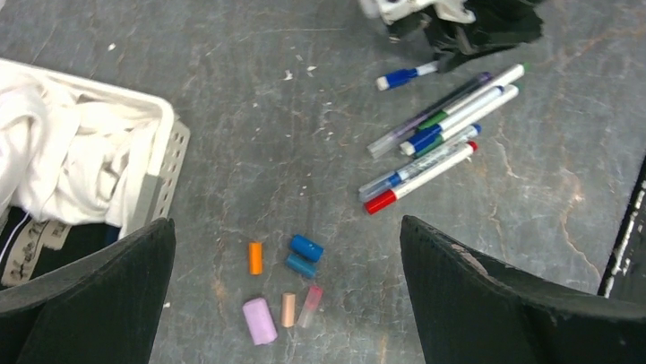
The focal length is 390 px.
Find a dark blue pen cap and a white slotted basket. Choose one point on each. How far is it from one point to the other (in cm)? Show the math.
Dark blue pen cap: pixel (305, 247), depth ~ 37.4 cm
White slotted basket: pixel (172, 135), depth ~ 35.7 cm
Difference across the image ~ 16.2 cm
Depth difference = 37.4 - 35.7 = 1.7 cm
Distance = sqrt(difference across the image**2 + depth difference**2) = sqrt(16.2**2 + 1.7**2) = 16.3 cm
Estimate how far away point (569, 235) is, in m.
0.364
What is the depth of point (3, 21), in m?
0.446
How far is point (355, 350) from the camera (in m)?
0.372
